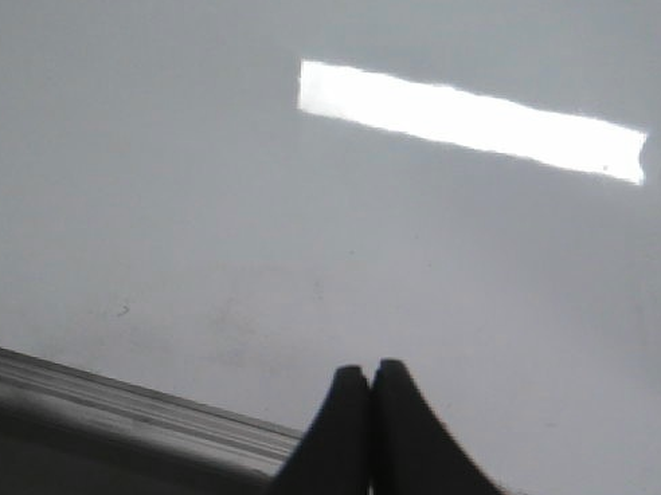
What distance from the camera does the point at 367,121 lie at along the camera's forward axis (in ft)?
0.903

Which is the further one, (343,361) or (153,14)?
(153,14)

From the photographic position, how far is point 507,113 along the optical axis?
275 mm

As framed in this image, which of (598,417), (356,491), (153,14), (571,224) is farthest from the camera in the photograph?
(153,14)

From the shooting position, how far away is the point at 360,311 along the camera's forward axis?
0.255 m

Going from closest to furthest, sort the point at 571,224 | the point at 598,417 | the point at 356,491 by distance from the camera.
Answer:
the point at 356,491
the point at 598,417
the point at 571,224

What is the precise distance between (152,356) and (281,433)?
0.186 ft

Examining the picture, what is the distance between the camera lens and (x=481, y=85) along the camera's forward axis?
0.279m

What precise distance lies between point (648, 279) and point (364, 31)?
0.157 meters

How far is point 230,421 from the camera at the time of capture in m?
0.246

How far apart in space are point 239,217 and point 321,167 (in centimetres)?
3.9

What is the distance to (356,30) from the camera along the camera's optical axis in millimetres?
286

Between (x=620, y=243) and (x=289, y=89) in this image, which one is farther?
(x=289, y=89)

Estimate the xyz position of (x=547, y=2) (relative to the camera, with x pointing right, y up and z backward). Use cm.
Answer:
(9.7, 11.0, -28.8)

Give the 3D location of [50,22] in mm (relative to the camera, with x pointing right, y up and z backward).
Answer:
(-120, 97, -291)

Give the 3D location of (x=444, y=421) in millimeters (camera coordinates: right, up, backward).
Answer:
(42, -65, -244)

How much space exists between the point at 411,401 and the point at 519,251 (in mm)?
175

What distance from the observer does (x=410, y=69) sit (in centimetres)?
28.1

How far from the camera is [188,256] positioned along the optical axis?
0.862 feet

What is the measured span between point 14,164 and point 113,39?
6.7 cm

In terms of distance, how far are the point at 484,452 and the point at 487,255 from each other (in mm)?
75

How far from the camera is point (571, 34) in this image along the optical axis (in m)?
0.283

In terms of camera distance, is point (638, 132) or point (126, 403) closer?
point (126, 403)
